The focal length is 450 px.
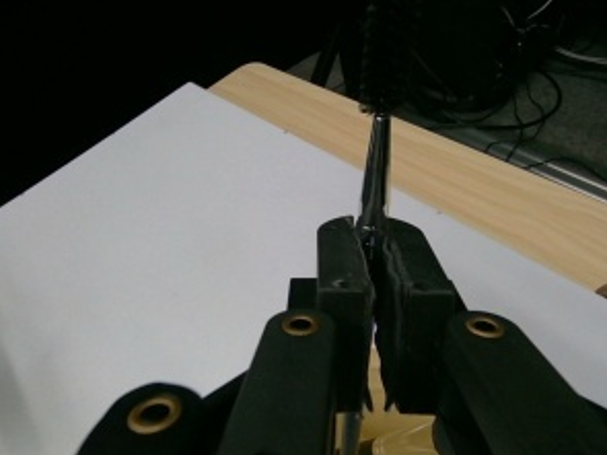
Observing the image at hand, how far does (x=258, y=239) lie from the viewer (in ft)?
1.30

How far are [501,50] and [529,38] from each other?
120mm

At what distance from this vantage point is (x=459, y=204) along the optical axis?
39.4 cm

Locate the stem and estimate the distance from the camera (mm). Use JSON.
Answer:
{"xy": [375, 167], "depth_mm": 99}

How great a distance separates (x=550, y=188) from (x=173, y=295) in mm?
338

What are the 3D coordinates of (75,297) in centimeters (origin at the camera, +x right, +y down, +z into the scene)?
(-20.6, 6.3, 41.1)

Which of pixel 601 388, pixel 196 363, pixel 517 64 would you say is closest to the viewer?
pixel 601 388

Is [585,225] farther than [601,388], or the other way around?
[585,225]

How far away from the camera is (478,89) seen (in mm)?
1368

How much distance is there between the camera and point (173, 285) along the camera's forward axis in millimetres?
390

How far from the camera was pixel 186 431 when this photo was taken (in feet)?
0.18

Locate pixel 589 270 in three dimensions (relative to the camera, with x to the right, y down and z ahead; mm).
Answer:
(215, 32, 327)

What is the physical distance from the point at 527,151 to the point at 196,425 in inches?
56.02

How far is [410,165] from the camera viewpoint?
0.44m

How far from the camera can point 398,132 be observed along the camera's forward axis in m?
0.47

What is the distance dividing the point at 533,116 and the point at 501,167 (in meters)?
1.13

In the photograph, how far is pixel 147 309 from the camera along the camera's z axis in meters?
0.38

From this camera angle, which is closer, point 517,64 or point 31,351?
point 31,351
